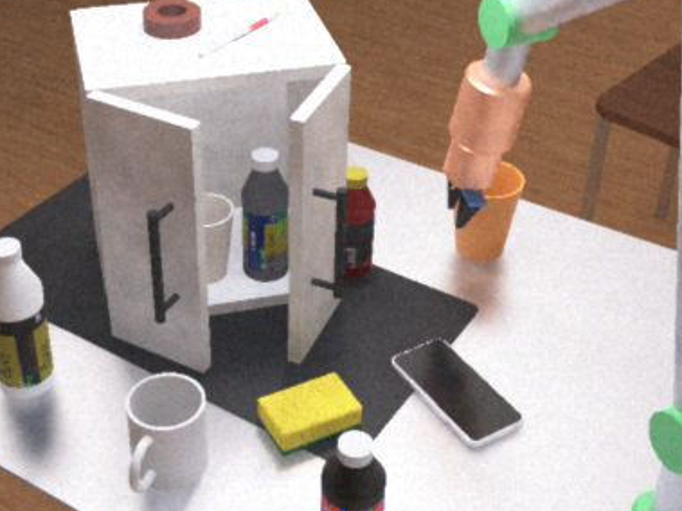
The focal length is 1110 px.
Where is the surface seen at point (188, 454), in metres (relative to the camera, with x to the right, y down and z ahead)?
(-0.144, 0.187, 1.052)

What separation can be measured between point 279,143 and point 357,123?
157.5 centimetres

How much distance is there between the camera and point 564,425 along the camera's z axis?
1.159 metres

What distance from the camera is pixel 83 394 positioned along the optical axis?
1168mm

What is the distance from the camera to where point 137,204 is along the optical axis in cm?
109.9

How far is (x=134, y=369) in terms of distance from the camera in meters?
1.201

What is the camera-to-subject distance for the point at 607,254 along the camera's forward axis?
4.580ft

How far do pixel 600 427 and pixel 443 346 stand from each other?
0.185 metres

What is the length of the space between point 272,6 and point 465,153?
273 mm

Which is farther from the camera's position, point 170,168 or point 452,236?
point 452,236

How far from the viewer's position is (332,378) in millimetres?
1154

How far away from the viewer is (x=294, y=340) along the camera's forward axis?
119.3cm

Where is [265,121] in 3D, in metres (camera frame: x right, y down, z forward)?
(-0.093, -0.165, 1.356)

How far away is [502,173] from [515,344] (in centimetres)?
23.1

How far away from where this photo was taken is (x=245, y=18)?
1.199 metres
